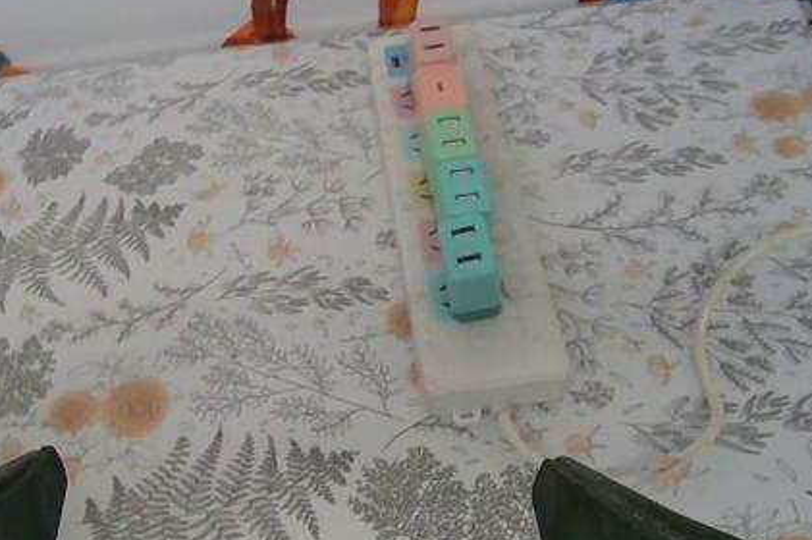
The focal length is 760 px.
To grasp the white power strip located at [500, 359], the jaws have to slide right.
The forward offset of the white power strip located at [500, 359] from the gripper's fingertips along the gripper's pointing direction is 189 mm.
